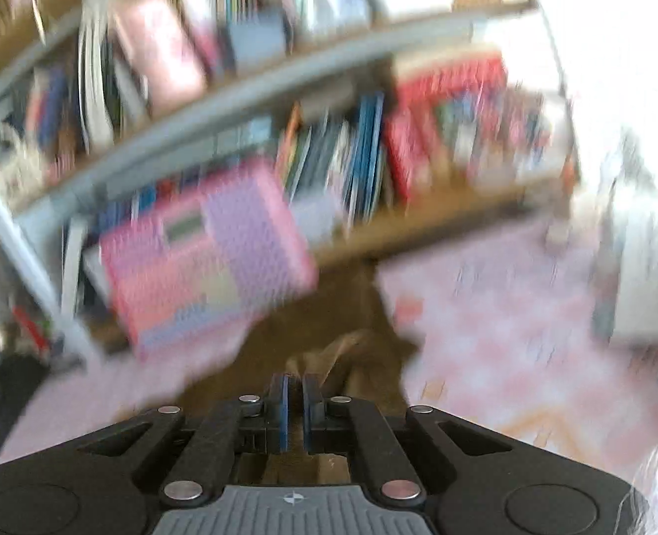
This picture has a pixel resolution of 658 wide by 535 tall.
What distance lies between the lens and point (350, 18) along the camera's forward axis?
0.39 metres

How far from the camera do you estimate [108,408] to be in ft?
1.50

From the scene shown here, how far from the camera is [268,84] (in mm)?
533

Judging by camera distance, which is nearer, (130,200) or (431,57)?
(431,57)

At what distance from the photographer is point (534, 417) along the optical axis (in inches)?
9.75

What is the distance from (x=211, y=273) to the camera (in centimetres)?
53.2

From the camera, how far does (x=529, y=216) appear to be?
0.51 metres

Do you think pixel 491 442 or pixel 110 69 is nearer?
pixel 491 442

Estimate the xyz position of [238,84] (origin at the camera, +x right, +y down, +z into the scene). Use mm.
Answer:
(-115, -248, 446)

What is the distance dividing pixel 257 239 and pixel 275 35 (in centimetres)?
29.1

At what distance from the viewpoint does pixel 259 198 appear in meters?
0.53

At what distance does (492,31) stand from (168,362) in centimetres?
74.7

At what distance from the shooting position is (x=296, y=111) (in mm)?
553

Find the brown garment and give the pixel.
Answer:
(343, 356)

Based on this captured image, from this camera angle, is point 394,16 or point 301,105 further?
point 301,105

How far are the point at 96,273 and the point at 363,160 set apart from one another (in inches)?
18.88

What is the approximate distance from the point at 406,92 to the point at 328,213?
0.23 metres

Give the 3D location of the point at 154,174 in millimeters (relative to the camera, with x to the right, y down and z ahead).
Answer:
(-262, -147, 510)
